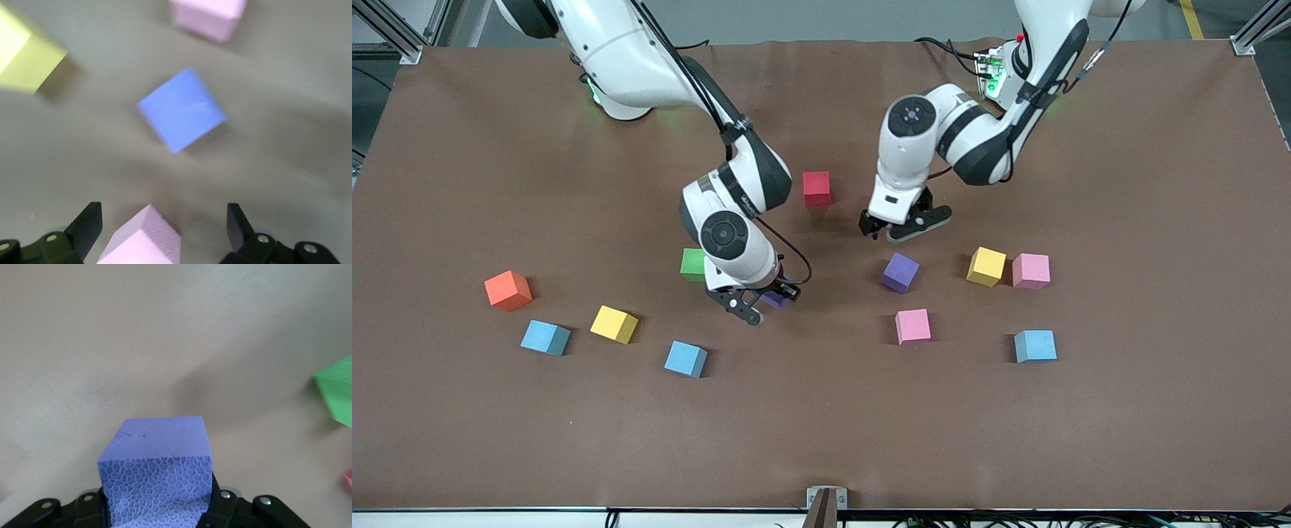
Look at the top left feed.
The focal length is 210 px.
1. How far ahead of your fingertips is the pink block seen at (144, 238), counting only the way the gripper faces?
4.3 centimetres.
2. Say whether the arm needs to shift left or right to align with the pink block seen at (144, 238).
Left.
